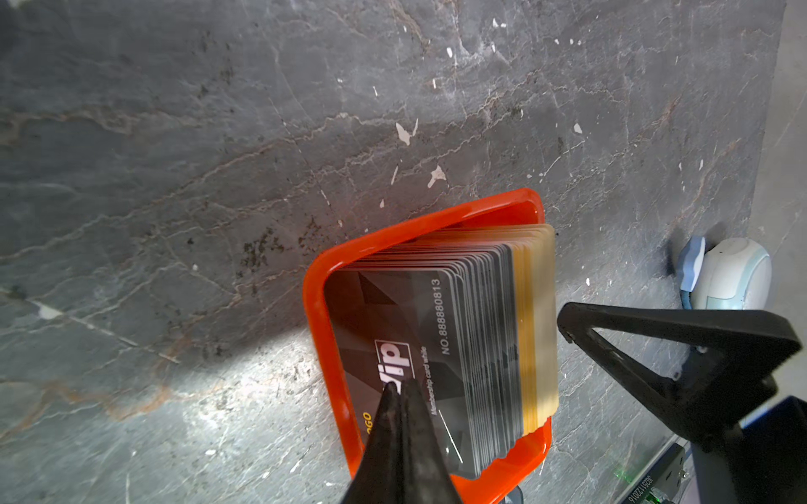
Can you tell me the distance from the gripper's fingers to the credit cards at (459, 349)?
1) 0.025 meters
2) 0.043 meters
1
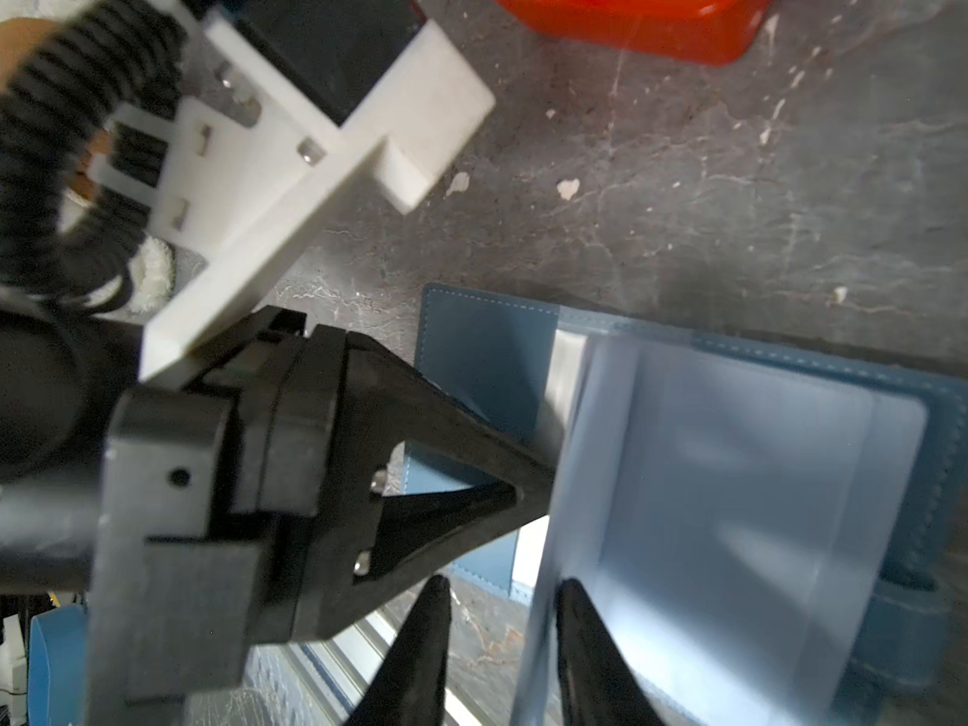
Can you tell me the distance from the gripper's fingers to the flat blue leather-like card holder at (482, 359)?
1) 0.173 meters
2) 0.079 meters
2
